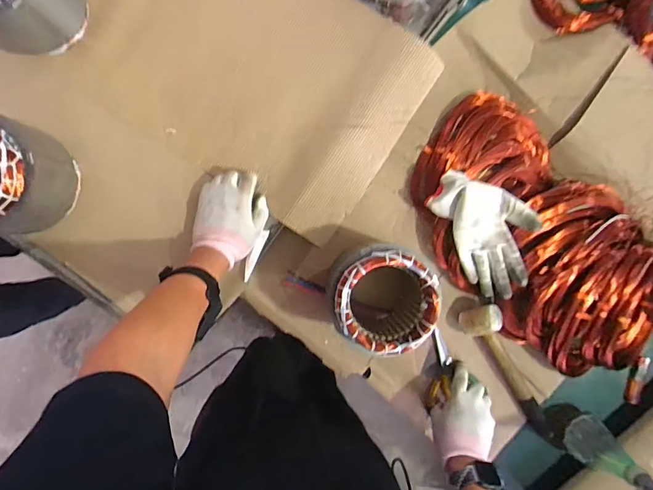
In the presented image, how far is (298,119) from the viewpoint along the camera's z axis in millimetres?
638

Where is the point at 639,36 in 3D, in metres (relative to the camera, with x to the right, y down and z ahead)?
(0.538, -0.359, 0.695)

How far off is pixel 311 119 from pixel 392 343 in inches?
14.19

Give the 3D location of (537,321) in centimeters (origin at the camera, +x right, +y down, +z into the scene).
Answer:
(35.3, 12.8, 67.5)

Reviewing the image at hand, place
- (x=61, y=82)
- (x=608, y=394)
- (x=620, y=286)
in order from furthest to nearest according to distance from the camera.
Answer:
(x=608, y=394) → (x=620, y=286) → (x=61, y=82)

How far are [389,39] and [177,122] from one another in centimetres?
35.4

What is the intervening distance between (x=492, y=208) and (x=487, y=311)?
6.82 inches

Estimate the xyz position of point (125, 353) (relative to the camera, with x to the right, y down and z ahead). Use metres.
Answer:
(-0.177, 0.095, 0.357)

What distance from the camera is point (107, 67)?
0.626 m

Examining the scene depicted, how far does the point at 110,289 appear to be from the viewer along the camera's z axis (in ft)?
2.097

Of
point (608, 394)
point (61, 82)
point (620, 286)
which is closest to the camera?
point (61, 82)

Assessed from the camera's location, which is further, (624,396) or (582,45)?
(624,396)

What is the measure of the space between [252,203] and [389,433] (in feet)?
4.217

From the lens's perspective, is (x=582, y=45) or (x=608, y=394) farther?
(x=608, y=394)

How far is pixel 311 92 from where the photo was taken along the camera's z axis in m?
0.635

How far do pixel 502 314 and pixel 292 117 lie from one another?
479 millimetres

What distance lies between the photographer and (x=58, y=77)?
620mm

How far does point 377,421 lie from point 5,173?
57.63 inches

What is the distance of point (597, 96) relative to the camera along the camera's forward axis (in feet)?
2.187

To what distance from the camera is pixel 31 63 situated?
68.8cm

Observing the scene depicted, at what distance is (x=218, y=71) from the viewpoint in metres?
0.630

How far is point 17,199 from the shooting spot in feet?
1.627

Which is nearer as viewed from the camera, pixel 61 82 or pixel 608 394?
pixel 61 82
